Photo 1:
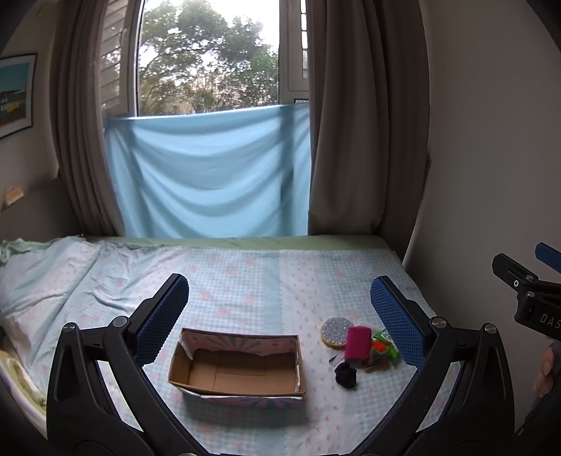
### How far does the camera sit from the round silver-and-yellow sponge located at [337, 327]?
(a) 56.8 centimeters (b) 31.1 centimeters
a

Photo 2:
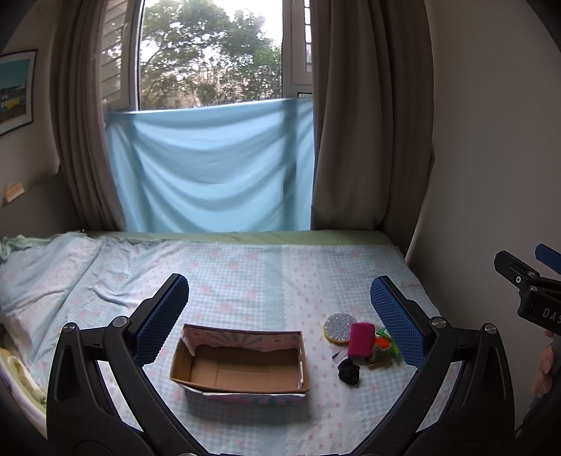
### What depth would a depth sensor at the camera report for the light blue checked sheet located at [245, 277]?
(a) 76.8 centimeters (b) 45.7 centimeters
a

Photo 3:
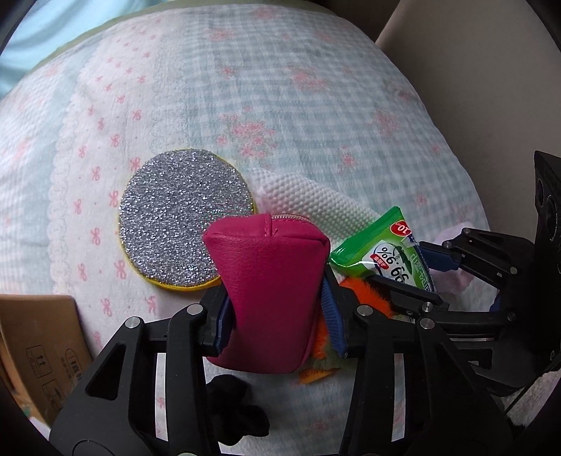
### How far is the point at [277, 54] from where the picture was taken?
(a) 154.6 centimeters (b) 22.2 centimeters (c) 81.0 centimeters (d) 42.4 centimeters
b

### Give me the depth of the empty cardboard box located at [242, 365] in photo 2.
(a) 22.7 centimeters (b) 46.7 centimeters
b

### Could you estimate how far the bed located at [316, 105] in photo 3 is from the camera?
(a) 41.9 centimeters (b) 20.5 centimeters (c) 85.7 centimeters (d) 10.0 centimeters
b

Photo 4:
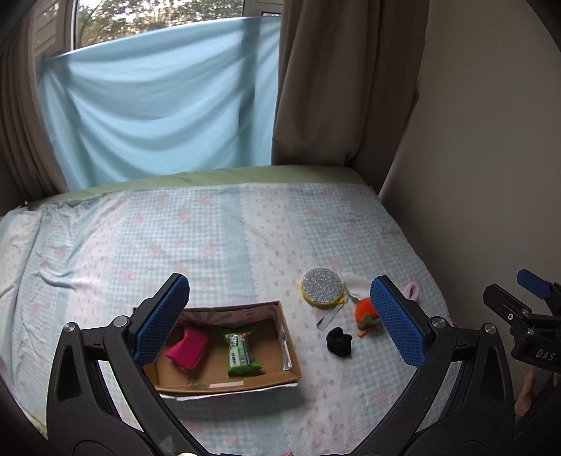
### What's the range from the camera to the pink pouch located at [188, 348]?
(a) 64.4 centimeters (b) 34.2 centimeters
b

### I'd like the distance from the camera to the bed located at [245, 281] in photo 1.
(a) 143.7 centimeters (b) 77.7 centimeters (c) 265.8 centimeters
b

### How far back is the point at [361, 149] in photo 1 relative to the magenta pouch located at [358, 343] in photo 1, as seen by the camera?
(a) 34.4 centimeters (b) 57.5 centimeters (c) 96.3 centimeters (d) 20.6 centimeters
a

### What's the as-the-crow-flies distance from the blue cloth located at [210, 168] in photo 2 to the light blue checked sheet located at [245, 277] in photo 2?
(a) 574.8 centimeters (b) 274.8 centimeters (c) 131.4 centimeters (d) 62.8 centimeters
d

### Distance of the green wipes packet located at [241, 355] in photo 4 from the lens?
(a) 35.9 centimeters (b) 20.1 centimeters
a

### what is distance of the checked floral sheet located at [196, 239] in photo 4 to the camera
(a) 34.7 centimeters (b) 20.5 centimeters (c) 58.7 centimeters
c

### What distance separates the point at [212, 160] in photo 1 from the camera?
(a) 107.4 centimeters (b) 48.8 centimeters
a

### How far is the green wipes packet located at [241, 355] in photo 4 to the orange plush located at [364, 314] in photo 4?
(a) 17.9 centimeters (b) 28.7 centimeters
b

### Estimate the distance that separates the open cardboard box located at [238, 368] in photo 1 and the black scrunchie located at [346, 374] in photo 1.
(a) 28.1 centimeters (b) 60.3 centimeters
a

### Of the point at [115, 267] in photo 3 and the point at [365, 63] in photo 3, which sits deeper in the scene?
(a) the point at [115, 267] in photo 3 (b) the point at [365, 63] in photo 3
b

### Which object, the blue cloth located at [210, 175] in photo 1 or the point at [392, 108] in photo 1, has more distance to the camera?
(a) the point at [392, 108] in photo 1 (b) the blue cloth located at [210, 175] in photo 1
b

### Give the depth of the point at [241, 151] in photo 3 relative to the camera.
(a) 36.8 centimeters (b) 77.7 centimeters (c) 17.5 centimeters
c

